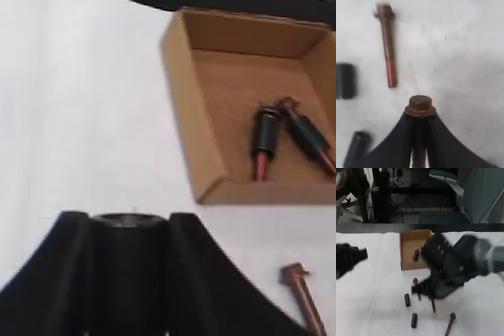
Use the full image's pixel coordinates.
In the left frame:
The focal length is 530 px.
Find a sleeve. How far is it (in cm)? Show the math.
Position in the image: (122, 326)
Edges: (90, 299), (165, 302)
Size in the image = sqrt((165 - 90)^2 + (302 - 299)^2) = 75 px
Physical size: about 1.5 cm
Depth = focal length * physical size / size in the image = 530 * 1.5 / 75 = 10.6 cm
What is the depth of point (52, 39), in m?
0.414
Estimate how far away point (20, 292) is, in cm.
8.2
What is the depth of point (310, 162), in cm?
41.9
